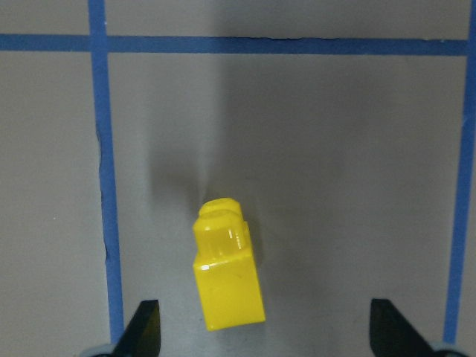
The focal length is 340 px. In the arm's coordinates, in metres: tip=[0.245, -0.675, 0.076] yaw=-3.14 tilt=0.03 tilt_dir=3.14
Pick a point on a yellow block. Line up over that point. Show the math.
Yellow block: pixel (224, 264)
Where the gripper would land: (263, 286)
Offset right in the picture ≈ -0.020 m
Offset up in the picture ≈ 0.013 m
Picture right, in the arm's axes = (cos(yaw), sin(yaw)) = (cos(-3.14), sin(-3.14)) = (-1.000, -0.002)
Picture up, in the arm's axes = (-sin(yaw), cos(yaw)) = (0.002, -1.000)
Move = offset right · picture right + offset up · picture up = -0.020 · (-1.000, -0.002) + 0.013 · (0.002, -1.000) = (0.020, -0.013) m
Target = tip + move = (0.245, -0.675) + (0.020, -0.013) = (0.265, -0.688) m
Distance to move = √(0.020² + (-0.013)²) = 0.024 m
Lined up before moving (within 0.02 m)? 0.024 ≥ 0.02, so no
